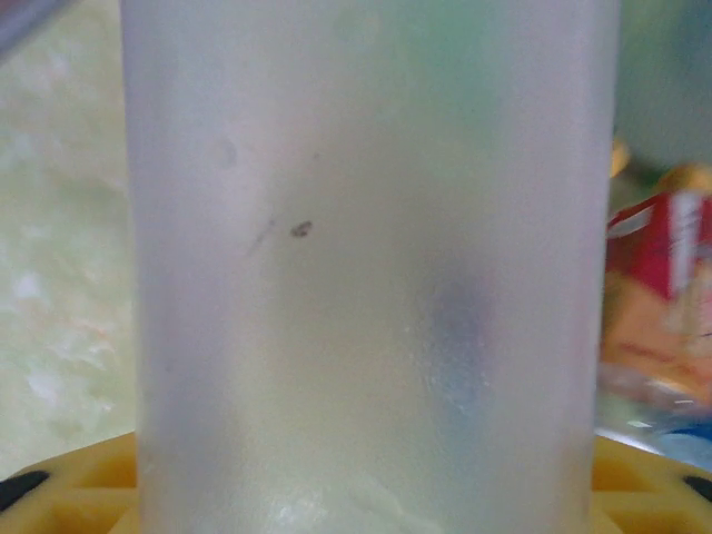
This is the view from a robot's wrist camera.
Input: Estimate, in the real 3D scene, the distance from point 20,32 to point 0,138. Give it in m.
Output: 0.052m
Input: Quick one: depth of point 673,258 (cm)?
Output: 18.8cm
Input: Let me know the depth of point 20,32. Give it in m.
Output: 0.195m
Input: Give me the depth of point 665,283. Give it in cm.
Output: 18.6cm
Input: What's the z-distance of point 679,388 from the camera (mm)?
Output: 174mm
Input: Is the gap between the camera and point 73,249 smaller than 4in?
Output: no
